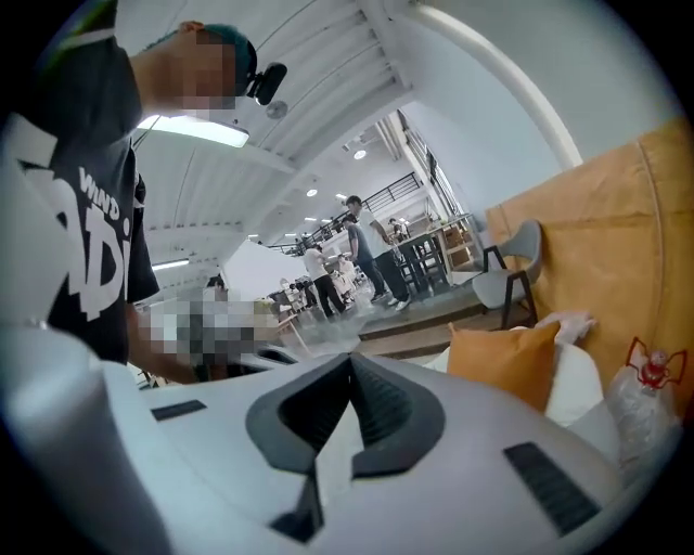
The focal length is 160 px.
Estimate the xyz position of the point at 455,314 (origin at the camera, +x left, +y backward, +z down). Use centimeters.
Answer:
(-109.3, -145.1, 42.8)

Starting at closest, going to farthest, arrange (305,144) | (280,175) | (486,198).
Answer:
(486,198) < (305,144) < (280,175)

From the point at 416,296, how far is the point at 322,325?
5.651ft

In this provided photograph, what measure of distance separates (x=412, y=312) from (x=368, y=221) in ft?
4.138

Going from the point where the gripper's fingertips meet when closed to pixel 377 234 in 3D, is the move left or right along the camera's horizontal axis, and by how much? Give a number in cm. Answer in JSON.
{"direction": "right", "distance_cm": 38.1}

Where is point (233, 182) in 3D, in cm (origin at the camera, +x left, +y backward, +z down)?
(174.1, -198.3, -137.2)

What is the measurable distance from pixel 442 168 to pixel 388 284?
2.274 metres

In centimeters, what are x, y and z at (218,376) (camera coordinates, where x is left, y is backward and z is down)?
(16.0, -14.8, 12.8)

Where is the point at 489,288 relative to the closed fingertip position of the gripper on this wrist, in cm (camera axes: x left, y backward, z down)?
(-101.7, -84.1, 6.2)

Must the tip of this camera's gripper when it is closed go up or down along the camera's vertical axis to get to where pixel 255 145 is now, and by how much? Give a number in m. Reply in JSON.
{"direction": "up", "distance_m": 1.676}

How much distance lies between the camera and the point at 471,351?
42.0cm

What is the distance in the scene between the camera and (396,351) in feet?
4.921

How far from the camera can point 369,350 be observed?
1.745 metres

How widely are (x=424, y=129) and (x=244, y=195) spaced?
3.214 metres

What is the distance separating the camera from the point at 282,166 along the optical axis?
2002 millimetres

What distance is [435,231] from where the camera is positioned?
1801mm

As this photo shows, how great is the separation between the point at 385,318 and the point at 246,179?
2.922 meters

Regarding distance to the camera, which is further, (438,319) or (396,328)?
(396,328)

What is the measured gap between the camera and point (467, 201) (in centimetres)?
193.5

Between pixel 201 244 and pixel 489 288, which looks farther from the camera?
pixel 201 244

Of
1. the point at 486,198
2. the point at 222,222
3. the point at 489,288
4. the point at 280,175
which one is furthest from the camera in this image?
the point at 222,222

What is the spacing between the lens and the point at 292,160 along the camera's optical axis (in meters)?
2.175

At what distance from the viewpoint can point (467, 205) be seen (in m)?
2.032

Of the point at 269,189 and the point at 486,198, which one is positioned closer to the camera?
the point at 486,198

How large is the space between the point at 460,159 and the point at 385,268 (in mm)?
1654

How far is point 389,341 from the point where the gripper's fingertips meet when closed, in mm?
1834

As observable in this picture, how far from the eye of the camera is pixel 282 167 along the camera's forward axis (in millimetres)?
2025
